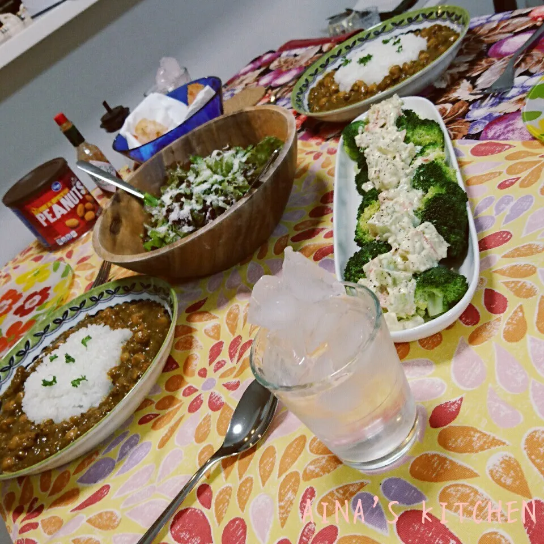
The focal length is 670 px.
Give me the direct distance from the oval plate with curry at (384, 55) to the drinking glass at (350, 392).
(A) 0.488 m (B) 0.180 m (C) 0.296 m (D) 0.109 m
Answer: A
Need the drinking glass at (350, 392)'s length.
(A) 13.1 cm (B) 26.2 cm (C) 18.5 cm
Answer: A
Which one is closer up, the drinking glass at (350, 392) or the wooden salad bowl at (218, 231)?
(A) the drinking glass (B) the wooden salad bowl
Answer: A
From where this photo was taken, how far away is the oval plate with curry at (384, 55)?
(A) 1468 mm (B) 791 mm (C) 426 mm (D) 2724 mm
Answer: B
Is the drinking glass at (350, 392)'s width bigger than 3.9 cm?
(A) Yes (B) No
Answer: A
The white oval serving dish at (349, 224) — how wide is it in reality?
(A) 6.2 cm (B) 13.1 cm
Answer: B
